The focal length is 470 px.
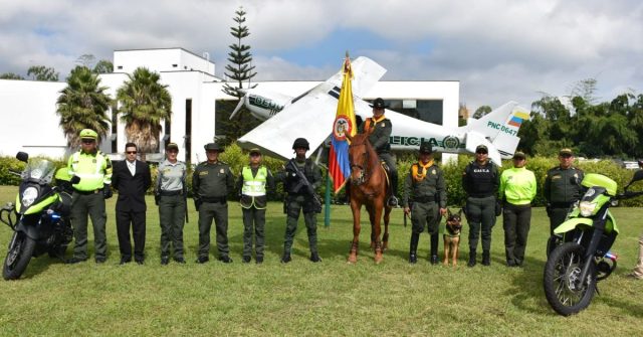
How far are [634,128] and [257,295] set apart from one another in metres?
47.1

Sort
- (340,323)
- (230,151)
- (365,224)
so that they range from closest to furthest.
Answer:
(340,323) < (365,224) < (230,151)

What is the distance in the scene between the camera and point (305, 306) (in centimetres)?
503

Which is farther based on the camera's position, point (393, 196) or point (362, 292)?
point (393, 196)

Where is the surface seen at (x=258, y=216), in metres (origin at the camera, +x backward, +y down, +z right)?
(-7.07, 0.73, -0.95)

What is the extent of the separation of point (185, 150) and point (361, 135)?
28.9 metres

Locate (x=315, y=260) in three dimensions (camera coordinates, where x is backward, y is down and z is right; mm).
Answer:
(-7234, 1410, -85)

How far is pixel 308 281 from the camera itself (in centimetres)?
606

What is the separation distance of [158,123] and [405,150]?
21455mm

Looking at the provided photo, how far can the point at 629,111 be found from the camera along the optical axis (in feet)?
141

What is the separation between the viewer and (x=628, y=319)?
15.5 ft

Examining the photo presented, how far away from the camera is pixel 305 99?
11031 millimetres

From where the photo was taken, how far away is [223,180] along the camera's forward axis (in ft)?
23.0

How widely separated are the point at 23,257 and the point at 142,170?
72.5 inches

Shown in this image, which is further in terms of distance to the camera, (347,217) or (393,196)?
(347,217)

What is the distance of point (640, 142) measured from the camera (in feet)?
138

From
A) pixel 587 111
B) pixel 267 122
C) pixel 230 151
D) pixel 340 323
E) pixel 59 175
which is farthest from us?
pixel 587 111

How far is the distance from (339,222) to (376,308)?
24.8 feet

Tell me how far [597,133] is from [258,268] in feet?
140

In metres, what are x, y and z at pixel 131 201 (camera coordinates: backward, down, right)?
(-6.78, 0.48, -2.75)

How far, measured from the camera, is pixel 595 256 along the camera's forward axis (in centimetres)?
494

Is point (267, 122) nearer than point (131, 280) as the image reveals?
No

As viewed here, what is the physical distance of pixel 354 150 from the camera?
6.83 m
